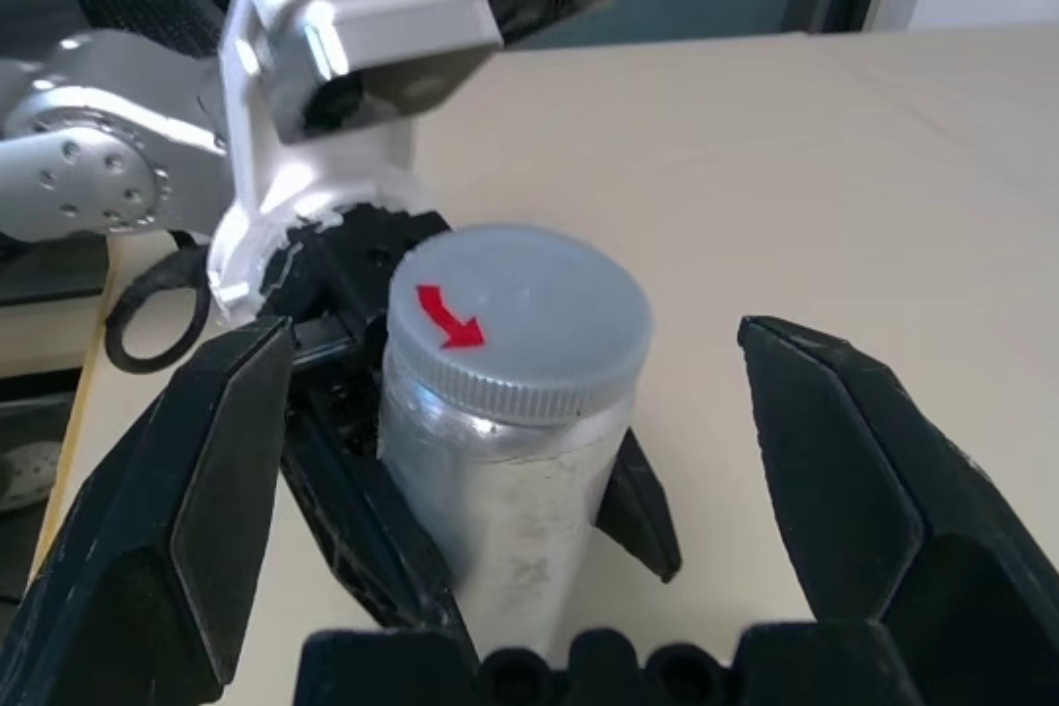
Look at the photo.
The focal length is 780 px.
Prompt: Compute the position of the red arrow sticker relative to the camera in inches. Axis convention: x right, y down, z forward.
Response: (0.1, 0.2, 5.6)

